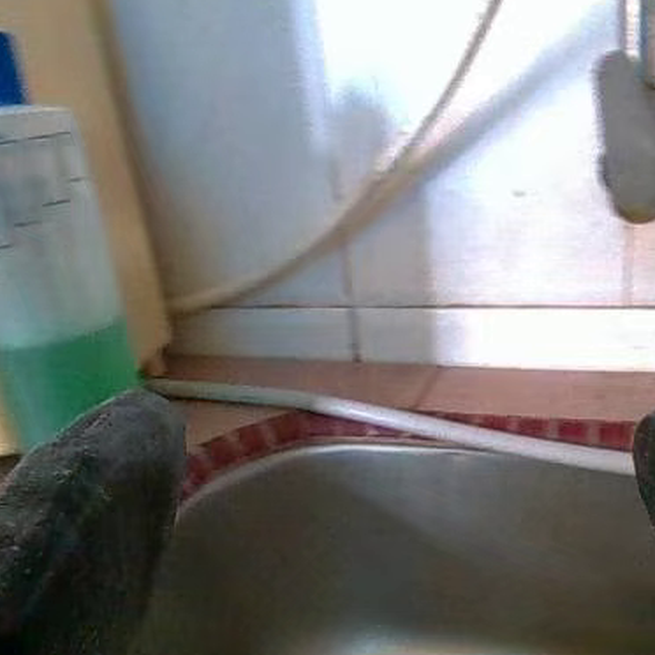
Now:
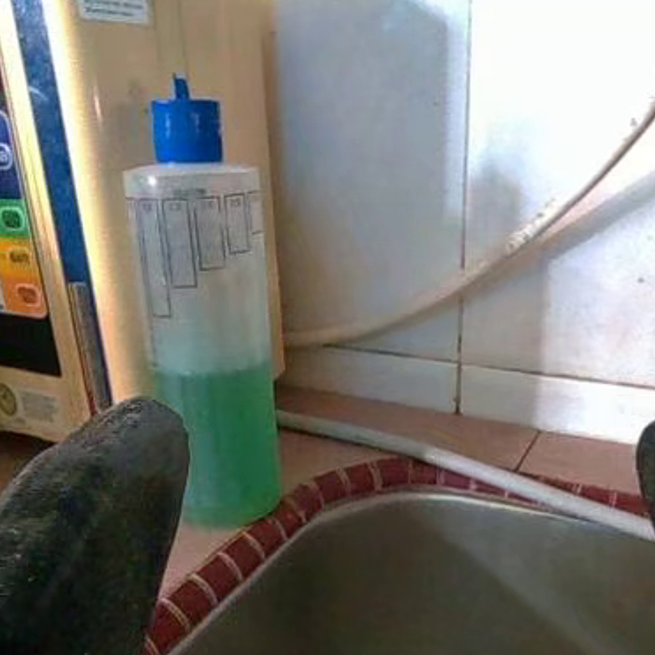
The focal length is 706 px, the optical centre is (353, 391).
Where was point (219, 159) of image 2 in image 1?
[17, 99]
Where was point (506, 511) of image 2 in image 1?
[407, 453]
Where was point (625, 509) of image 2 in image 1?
[528, 434]
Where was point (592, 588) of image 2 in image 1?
[502, 521]
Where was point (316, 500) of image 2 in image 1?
[206, 467]
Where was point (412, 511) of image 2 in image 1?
[310, 466]
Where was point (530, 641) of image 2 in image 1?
[450, 585]
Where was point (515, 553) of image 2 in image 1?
[420, 496]
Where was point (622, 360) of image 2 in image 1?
[512, 280]
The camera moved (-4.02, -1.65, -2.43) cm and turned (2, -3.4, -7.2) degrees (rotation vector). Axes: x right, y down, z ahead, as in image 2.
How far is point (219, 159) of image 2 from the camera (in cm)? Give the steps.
Same point in image 1: (17, 99)
Lens distortion: small
With the camera's turn undone = (17, 99) rotated by (-2, 3.4, 7.2) degrees = (107, 99)
Shift in x = 107 - 219 = -112 px
Pixels from centre = 107 - 353 = -246 px
Depth = (focal length · move right - pixels from centre · move ahead) / shift = (706 · (-4.02) - (-246) · (-2.43)) / (-112) = (-2838.12 - 597.78) / (-112) = -3435.9 / (-112) = 30.7 cm
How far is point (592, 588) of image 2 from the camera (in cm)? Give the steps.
Same point in image 1: (502, 521)
Lens distortion: small
With the camera's turn undone = (502, 521) rotated by (-2, 3.4, 7.2) degrees = (528, 569)
Shift in x = 528 - 592 = -64 px
Pixels from centre = 528 - 353 = 175 px
Depth = (focal length · move right - pixels from centre · move ahead) / shift = (706 · (-4.02) - 175 · (-2.43)) / (-64) = (-2838.12 - (-425.25)) / (-64) = -2412.87 / (-64) = 37.7 cm
